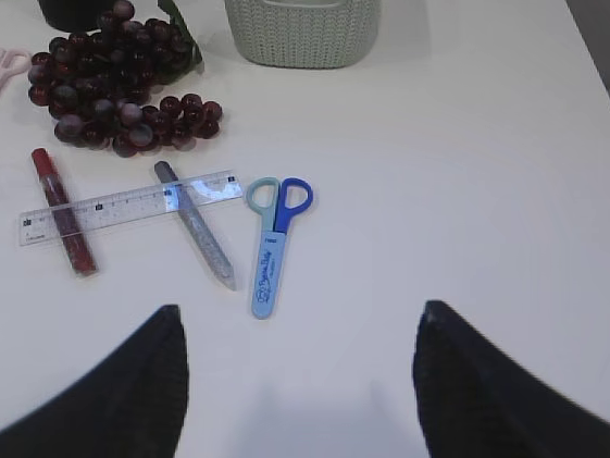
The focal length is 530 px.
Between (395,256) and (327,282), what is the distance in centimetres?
5.6

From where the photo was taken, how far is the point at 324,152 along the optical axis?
1.510 feet

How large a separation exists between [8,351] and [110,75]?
0.239 meters

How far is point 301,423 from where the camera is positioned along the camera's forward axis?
0.329 metres

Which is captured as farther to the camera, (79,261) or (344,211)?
(344,211)

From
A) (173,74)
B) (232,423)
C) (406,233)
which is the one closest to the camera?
(232,423)

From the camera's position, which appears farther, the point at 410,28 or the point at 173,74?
the point at 410,28

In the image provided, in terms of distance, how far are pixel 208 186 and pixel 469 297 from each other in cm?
21.1

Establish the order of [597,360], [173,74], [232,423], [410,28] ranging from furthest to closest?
[410,28]
[173,74]
[597,360]
[232,423]

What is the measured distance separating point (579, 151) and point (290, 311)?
0.979ft

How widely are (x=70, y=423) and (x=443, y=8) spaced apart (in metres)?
0.620

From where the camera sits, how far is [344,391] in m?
0.341

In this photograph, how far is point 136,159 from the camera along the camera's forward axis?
0.448 meters

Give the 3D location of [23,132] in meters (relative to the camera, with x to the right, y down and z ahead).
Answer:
(-0.243, -0.084, 0.460)

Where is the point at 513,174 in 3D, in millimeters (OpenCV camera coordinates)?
(177, -46, 454)

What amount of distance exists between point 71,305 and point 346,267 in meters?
0.193

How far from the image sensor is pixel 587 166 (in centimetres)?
46.2

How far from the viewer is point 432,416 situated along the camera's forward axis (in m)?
0.109

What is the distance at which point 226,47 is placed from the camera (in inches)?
21.29

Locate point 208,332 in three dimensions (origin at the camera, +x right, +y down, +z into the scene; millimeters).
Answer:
(-65, 69, 361)

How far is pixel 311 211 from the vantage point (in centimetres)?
42.3

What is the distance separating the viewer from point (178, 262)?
39.1 centimetres

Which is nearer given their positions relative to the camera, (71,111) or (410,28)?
(71,111)
